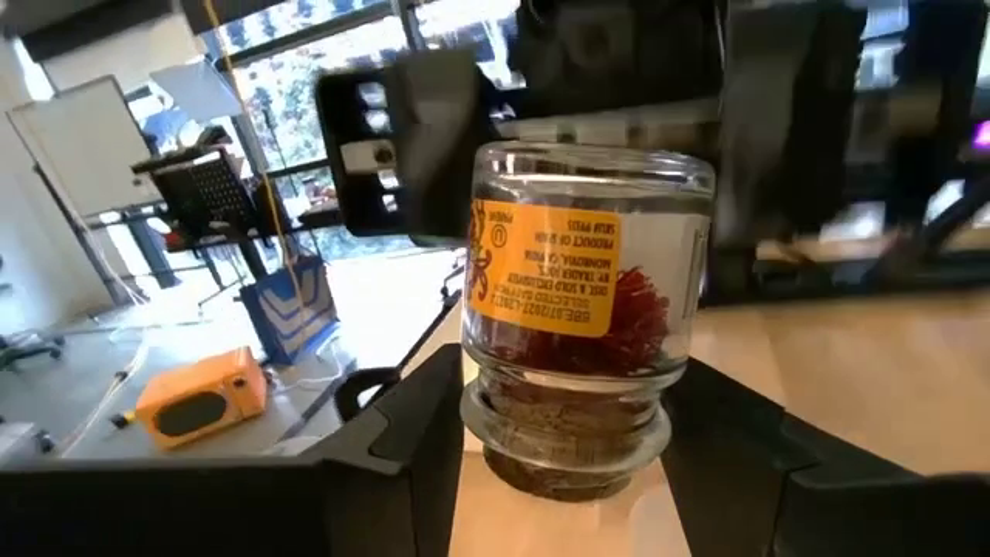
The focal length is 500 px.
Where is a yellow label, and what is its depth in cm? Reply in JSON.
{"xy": [545, 248], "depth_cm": 7.4}
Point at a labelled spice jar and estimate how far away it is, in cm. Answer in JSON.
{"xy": [590, 214], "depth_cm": 7.2}
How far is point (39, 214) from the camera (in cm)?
388.7
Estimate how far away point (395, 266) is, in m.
3.681
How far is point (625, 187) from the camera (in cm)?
7.1
